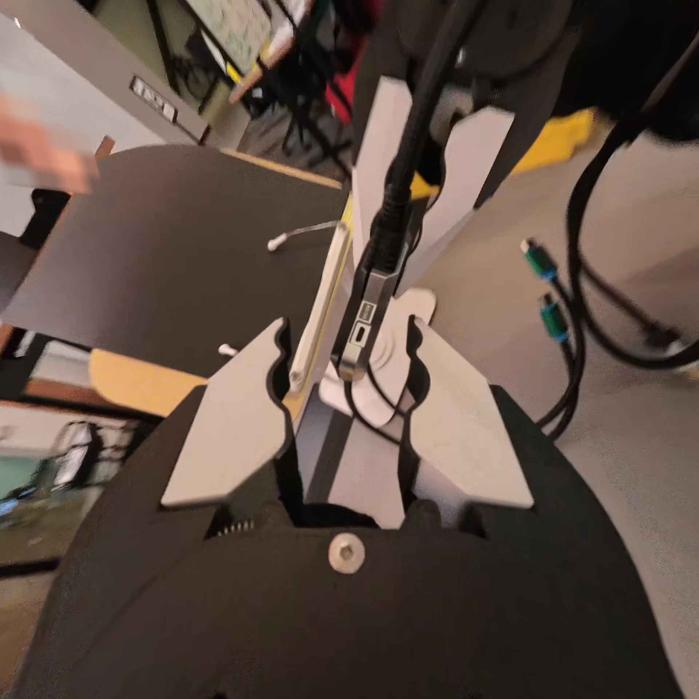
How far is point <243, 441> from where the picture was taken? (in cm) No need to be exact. around 7 cm
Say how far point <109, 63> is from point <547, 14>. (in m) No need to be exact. around 7.85 m
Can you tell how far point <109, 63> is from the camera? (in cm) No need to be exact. around 492 cm
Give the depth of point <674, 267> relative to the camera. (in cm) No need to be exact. around 29 cm
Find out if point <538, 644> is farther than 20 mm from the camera yes
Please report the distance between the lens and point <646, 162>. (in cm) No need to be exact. around 33 cm
